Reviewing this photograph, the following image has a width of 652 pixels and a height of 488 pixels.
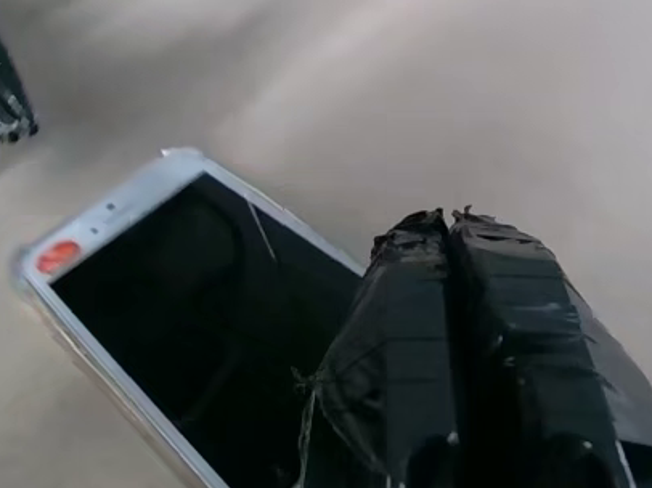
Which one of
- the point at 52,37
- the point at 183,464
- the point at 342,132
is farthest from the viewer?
the point at 52,37

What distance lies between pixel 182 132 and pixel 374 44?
2.97 inches

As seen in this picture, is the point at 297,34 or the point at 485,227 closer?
the point at 485,227

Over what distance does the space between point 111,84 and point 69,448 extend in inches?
5.22

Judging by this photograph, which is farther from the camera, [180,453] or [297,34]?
[297,34]

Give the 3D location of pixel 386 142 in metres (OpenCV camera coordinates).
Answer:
(0.019, -0.032, 0.192)

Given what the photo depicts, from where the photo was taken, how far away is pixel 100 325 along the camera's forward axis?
15.8 cm

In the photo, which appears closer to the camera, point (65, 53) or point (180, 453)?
point (180, 453)

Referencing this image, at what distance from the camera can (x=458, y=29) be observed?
8.80 inches

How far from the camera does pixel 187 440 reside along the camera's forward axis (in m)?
0.14

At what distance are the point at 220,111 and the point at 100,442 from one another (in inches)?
4.35

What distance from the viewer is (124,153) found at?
206 millimetres

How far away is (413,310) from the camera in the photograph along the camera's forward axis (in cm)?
6.8

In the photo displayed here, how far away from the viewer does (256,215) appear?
17.2cm

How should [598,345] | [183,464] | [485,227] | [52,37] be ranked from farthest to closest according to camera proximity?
[52,37], [183,464], [485,227], [598,345]

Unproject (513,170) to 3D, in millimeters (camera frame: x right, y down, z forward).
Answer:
(54, -21, 177)

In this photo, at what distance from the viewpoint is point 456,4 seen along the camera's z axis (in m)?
0.23

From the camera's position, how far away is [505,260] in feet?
0.24

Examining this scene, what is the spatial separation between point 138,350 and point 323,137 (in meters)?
0.09

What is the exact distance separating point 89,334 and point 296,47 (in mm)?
127

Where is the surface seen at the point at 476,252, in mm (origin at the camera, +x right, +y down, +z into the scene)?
(18, 1, 76)

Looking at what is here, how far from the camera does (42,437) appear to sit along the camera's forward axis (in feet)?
0.50

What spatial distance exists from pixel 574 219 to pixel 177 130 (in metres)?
0.13
